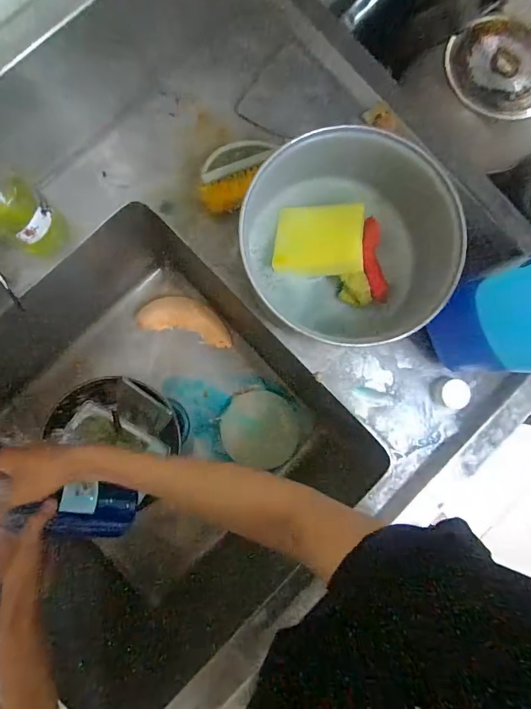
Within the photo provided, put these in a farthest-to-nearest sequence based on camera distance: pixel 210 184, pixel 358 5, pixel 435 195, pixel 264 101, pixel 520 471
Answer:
pixel 520 471 → pixel 358 5 → pixel 264 101 → pixel 210 184 → pixel 435 195

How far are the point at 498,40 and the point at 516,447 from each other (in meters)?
1.421

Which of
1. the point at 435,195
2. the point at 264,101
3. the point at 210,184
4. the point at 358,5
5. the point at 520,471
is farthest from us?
the point at 520,471

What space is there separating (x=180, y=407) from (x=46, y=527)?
1.389ft

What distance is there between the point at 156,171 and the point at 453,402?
52.5 centimetres

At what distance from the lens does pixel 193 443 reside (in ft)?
2.721

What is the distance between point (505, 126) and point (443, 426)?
1.920 feet

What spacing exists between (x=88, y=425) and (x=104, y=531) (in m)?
0.287

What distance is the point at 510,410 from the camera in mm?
562

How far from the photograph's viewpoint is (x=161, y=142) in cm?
54.1

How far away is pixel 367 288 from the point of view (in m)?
0.485

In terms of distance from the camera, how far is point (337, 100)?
1.840 ft

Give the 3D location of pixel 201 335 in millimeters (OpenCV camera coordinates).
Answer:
(-139, -42, 843)

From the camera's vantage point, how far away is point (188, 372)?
0.837 metres

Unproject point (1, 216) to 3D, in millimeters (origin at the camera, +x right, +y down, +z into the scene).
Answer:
(-320, -167, 454)

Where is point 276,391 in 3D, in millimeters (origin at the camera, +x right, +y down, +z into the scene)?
(23, 78, 848)

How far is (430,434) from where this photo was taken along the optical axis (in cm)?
55.2

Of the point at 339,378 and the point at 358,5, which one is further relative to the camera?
the point at 358,5

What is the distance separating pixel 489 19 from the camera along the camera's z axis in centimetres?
67.7

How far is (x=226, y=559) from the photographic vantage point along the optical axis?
1.732 ft

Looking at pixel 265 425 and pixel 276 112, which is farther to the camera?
pixel 265 425

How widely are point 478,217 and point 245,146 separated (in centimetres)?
34.4
